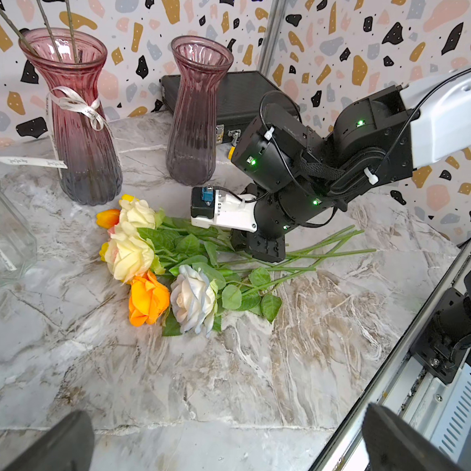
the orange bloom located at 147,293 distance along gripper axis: 259 mm
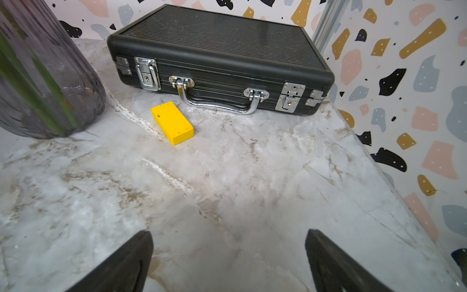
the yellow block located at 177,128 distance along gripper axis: 124 mm
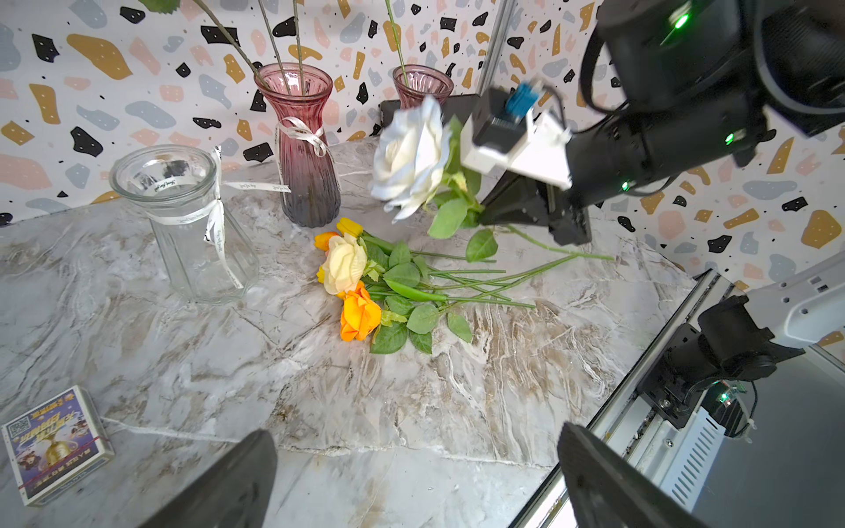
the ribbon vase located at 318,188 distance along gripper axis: 414 mm
